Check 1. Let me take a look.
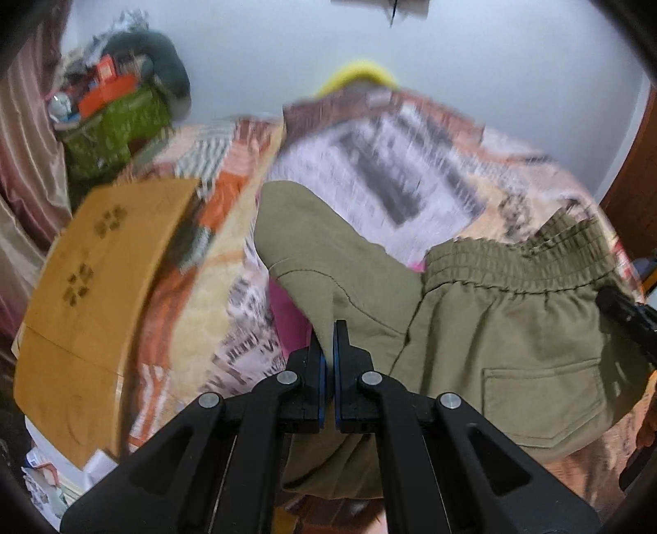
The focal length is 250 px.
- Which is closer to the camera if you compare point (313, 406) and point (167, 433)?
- Point (167, 433).
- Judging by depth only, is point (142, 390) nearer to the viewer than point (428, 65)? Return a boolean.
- True
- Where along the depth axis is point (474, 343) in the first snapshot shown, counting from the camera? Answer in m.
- Approx. 0.154 m.
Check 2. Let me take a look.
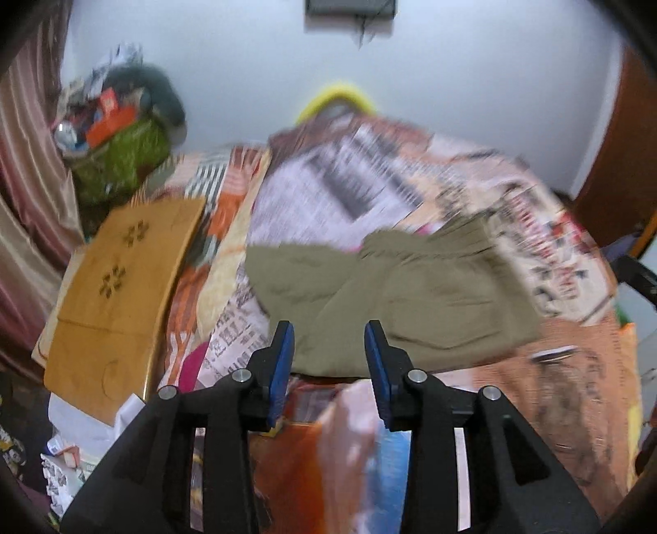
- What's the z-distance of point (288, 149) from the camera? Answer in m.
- Approx. 0.510 m.
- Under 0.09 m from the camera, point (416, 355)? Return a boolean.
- False
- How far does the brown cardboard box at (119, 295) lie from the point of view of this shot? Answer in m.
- Approx. 0.345 m.
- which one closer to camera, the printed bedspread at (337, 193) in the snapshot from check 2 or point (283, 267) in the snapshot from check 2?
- Point (283, 267) in the snapshot from check 2.
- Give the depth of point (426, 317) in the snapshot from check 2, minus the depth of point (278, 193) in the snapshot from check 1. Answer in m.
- 0.088 m.
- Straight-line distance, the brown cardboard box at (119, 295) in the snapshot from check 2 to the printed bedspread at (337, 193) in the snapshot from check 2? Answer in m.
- Approx. 0.457 m.
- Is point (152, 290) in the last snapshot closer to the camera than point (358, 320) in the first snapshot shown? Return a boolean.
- False
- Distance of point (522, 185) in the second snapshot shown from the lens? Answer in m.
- Approx. 0.417 m.
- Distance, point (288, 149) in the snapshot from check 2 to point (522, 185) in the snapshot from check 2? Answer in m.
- Approx. 0.529 m.
